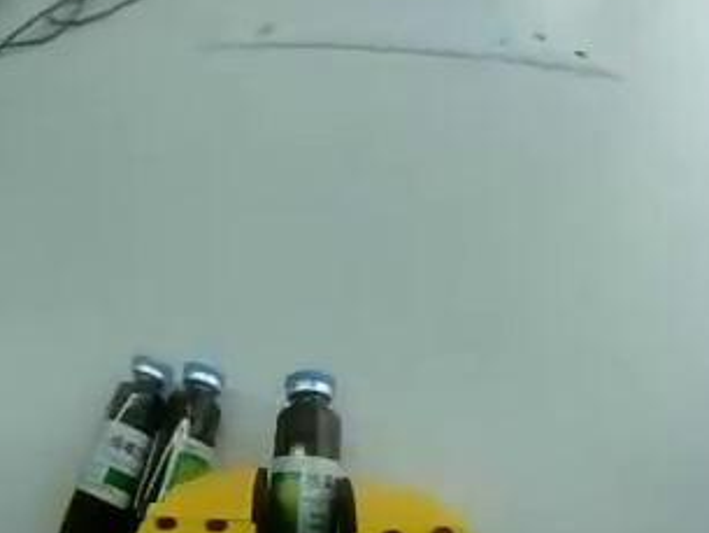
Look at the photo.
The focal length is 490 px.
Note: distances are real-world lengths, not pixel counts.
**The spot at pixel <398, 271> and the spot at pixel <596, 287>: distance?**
about 8.1cm

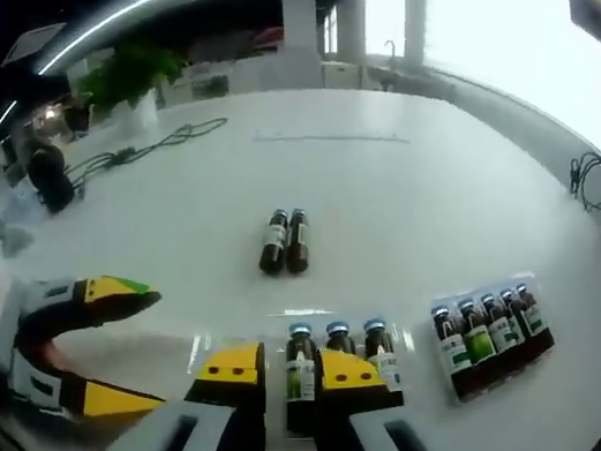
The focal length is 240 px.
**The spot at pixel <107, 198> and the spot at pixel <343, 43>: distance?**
about 378.9cm

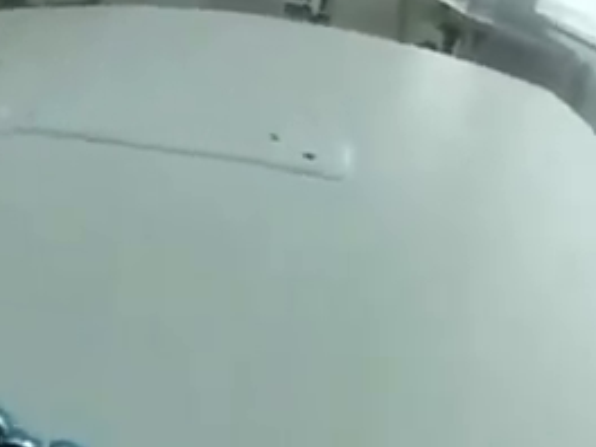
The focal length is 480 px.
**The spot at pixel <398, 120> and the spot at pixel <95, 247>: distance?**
about 32.4cm

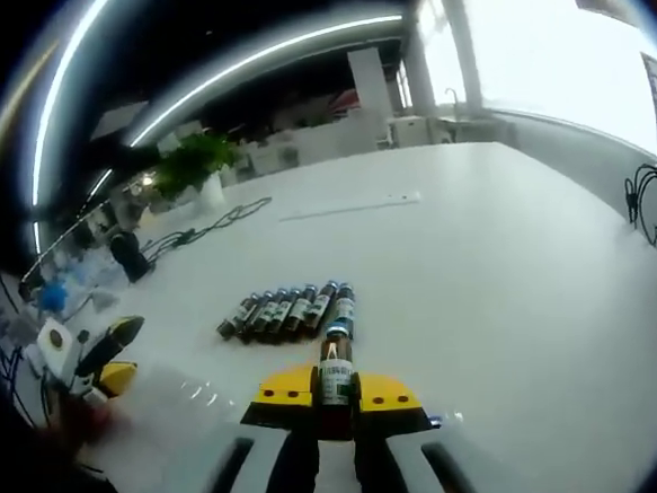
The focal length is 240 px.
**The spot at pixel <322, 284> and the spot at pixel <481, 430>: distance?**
about 23.0cm

